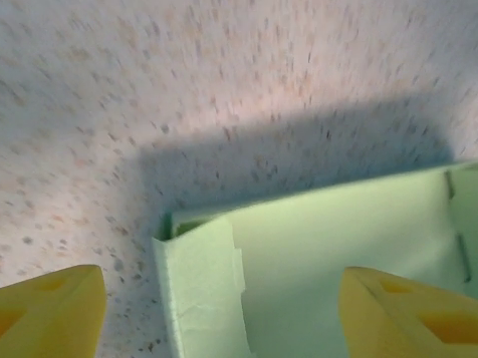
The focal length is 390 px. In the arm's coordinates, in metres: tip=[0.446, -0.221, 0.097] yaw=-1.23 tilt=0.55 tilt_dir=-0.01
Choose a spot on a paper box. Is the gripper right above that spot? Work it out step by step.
Paper box: pixel (250, 273)
Where the gripper would land: (195, 244)
Offset right in the picture ≈ 0.030 m
Offset up in the picture ≈ -0.022 m
Picture right, in the arm's axes = (cos(yaw), sin(yaw)) = (cos(-1.23), sin(-1.23)) = (0.334, -0.942)
Picture up, in the arm's axes = (-sin(yaw), cos(yaw)) = (0.942, 0.334)
Move = offset right * picture right + offset up * picture up = 0.030 * (0.334, -0.942) + (-0.022) * (0.942, 0.334) = (-0.011, -0.036) m
New position = tip + move = (0.446, -0.221) + (-0.011, -0.036) = (0.435, -0.257) m
Length of the move = sqrt((-0.011)^2 + (-0.036)^2) = 0.038 m
Lined up (within 0.02 m)? 0.038 >= 0.02, so no
